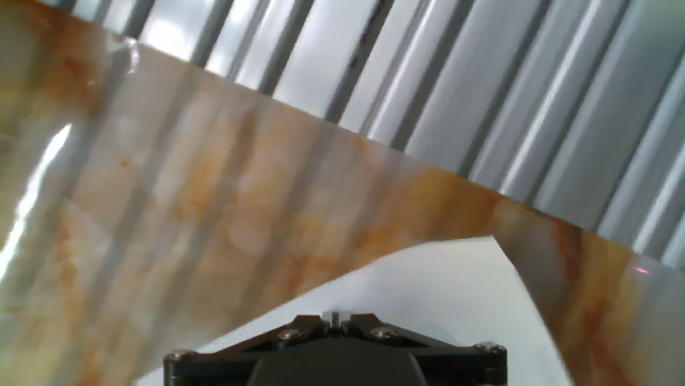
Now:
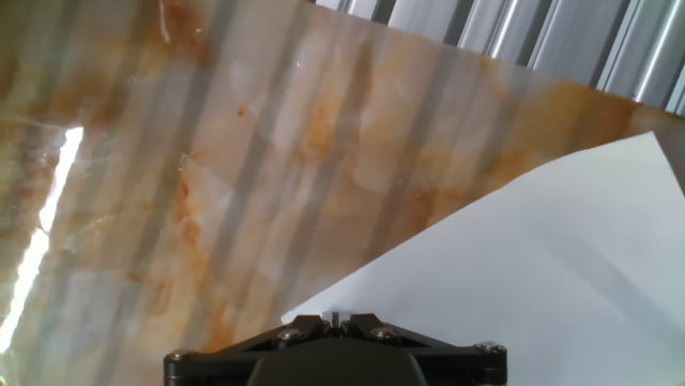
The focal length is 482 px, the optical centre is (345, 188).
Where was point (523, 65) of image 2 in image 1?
[399, 149]
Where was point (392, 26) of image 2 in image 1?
[276, 98]
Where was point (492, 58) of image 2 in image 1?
[369, 139]
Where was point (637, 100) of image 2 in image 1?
[502, 192]
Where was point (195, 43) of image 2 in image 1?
[86, 94]
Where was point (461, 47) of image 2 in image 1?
[341, 125]
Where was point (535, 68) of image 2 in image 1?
[408, 152]
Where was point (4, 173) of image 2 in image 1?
out of view
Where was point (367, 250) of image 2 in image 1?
[236, 307]
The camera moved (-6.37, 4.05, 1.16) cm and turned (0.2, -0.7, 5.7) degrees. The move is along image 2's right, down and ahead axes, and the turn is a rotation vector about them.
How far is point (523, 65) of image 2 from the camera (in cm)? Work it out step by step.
In image 1: (399, 149)
Lens distortion: small
Without the rotation = (399, 149) rotated by (-0.2, 0.7, -5.7) degrees = (401, 145)
Shift in x = 401 − 523 = -122 px
Pixels from centre = 401 − 345 = 56 px
Depth = (focal length × move right − pixels from centre × move ahead) / shift = (482 × (-6.37) − 56 × 1.16) / (-122) = (-3070.34 − 64.96) / (-122) = -3135.3 / (-122) = 25.7 cm
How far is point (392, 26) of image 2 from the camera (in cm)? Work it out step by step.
In image 1: (276, 98)
Lens distortion: small
Without the rotation = (276, 98) rotated by (-0.2, 0.7, -5.7) degrees = (274, 107)
Shift in x = 274 − 392 = -118 px
Pixels from centre = 274 − 345 = -71 px
Depth = (focal length × move right − pixels from centre × move ahead) / shift = (482 × (-6.37) − (-71) × 1.16) / (-118) = (-3070.34 − (-82.36)) / (-118) = -2987.98 / (-118) = 25.3 cm
